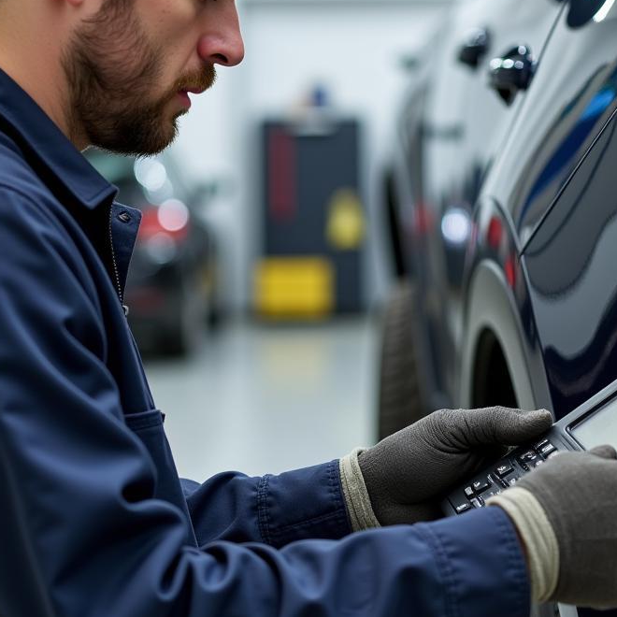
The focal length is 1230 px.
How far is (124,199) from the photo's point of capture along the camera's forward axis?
6463 mm

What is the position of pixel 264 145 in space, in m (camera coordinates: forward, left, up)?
(9.80, 0.35, 1.30)

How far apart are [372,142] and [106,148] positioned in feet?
30.0

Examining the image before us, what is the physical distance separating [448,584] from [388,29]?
964 cm

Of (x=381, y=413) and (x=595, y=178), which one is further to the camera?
(x=381, y=413)

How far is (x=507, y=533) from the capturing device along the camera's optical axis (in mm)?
915

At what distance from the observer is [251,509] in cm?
132

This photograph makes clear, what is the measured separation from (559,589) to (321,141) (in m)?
8.90

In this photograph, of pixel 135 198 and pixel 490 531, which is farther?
pixel 135 198

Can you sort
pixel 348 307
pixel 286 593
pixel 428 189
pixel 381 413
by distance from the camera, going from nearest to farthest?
pixel 286 593, pixel 428 189, pixel 381 413, pixel 348 307

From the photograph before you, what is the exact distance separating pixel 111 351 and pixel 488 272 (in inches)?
24.1

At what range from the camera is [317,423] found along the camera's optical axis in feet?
16.9

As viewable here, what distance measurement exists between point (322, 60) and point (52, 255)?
31.5 ft

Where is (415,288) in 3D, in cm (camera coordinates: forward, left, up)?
(255, -22, 4)

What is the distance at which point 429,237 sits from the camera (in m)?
2.28

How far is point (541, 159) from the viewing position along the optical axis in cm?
129

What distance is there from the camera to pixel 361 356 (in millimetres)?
7357

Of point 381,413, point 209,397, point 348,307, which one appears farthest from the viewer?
point 348,307

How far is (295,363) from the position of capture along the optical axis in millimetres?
7150

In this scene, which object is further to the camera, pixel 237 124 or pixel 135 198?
pixel 237 124

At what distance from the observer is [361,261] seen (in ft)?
32.0

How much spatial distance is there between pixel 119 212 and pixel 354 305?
28.3 feet

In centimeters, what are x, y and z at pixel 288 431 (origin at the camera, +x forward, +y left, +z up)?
(500, 8, -49)
